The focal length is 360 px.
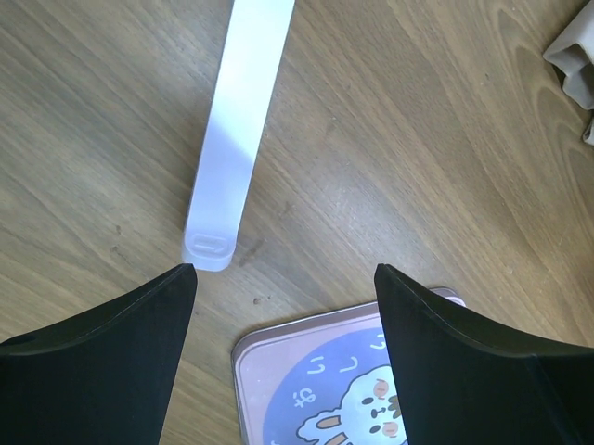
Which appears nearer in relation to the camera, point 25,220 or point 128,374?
point 128,374

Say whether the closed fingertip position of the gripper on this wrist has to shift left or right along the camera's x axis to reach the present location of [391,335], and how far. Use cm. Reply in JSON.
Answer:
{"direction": "right", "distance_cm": 3.9}

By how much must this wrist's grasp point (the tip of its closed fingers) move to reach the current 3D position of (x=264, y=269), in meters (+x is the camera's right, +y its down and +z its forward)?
(-0.017, 0.010, 0.094)

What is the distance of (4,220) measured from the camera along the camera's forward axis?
0.20 metres

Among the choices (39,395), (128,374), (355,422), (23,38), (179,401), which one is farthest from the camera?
(355,422)

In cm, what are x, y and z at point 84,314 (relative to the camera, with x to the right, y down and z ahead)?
(-5.5, 2.2, 9.2)

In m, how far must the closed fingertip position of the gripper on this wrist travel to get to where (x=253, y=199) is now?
0.09

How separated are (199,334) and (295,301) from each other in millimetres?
69

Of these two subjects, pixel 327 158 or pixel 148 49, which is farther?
pixel 327 158

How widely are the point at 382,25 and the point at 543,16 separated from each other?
0.11m

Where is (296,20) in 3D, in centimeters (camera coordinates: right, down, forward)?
(-0.2, -11.6, 20.3)

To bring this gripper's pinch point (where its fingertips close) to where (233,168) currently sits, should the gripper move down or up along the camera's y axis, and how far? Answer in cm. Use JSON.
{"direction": "up", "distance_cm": 5.1}

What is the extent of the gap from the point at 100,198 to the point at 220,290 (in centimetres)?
9.1

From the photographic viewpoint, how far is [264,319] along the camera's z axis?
253 millimetres

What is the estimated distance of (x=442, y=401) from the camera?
0.08m

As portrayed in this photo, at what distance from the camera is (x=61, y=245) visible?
0.685 ft

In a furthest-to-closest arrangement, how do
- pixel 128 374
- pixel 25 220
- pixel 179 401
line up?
pixel 179 401
pixel 25 220
pixel 128 374

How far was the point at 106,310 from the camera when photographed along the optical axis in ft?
0.31

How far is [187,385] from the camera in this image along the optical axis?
254 millimetres

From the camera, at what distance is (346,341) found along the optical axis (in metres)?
0.26

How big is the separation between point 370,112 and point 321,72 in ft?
0.13

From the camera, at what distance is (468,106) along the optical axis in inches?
9.54

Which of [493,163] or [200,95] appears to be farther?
[493,163]

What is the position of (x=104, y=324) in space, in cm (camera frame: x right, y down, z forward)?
(-4.6, 2.3, 8.5)

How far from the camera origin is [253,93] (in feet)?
0.62

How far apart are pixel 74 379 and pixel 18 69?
183mm
